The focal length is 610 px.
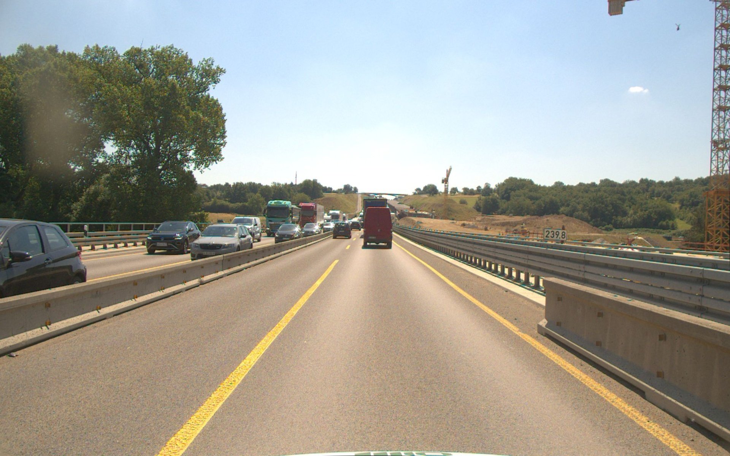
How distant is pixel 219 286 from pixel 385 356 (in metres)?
8.53

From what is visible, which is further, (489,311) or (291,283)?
(291,283)

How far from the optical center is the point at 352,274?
751 inches

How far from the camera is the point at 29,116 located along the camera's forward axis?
262ft

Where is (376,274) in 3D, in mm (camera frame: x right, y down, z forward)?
(184, 1504, 19189)

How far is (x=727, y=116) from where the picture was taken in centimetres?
7773

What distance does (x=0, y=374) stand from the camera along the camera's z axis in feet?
20.3

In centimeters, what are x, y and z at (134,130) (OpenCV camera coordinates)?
(-2751, -1041, 7153)

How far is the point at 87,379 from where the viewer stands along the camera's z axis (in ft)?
19.8

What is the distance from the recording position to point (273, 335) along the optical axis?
8515mm

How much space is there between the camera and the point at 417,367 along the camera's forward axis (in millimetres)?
6718

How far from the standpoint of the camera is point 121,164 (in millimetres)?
72470

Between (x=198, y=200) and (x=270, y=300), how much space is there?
6774 centimetres

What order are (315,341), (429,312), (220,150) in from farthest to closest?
(220,150)
(429,312)
(315,341)

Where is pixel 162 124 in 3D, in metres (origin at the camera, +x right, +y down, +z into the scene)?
(-24.62, -11.22, 72.35)

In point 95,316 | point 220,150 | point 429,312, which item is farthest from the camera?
point 220,150

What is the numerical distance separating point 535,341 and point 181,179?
6793 cm

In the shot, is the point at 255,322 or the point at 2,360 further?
the point at 255,322

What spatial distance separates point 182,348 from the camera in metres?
7.62

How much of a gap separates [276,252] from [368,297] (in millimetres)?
14726

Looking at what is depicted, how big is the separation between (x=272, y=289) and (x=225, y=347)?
6.75 m

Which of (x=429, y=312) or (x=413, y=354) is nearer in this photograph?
(x=413, y=354)

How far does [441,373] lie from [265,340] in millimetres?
2651
